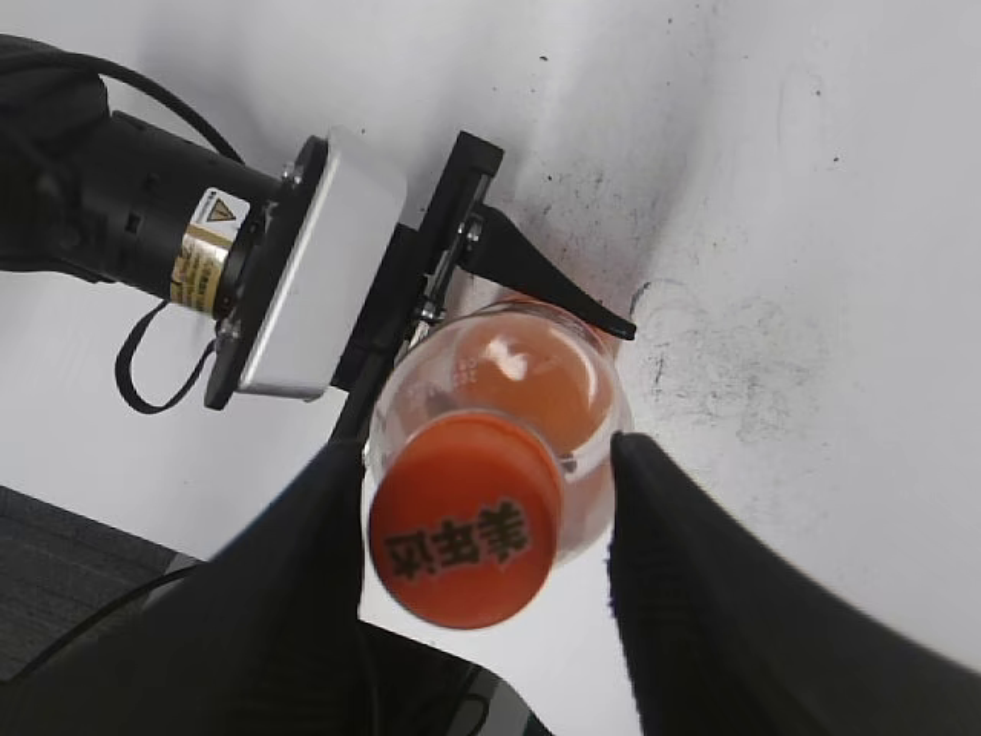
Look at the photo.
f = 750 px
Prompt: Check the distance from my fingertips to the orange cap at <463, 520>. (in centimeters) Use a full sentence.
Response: The orange cap at <463, 520> lies roughly 1.1 centimeters from the fingertips.

